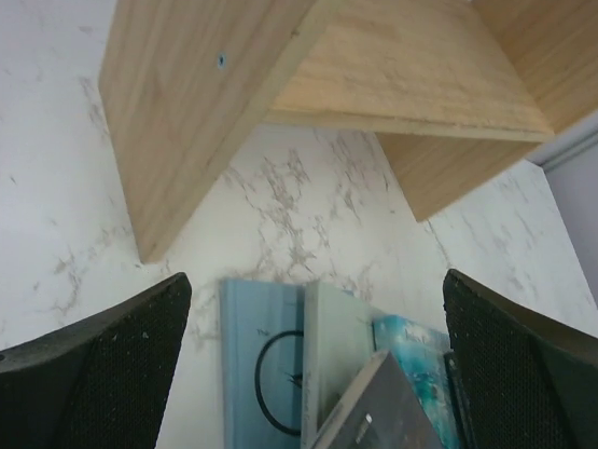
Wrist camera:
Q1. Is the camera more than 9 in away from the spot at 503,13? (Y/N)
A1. Y.

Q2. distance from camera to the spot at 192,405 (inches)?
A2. Approx. 13.4 in.

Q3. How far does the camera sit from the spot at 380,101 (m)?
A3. Approx. 0.281 m.

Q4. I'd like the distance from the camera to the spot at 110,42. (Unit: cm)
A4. Approx. 36.1 cm.

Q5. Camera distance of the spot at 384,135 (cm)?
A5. Approx. 63.1 cm.

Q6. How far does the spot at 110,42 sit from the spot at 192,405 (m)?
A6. Approx. 0.308 m.

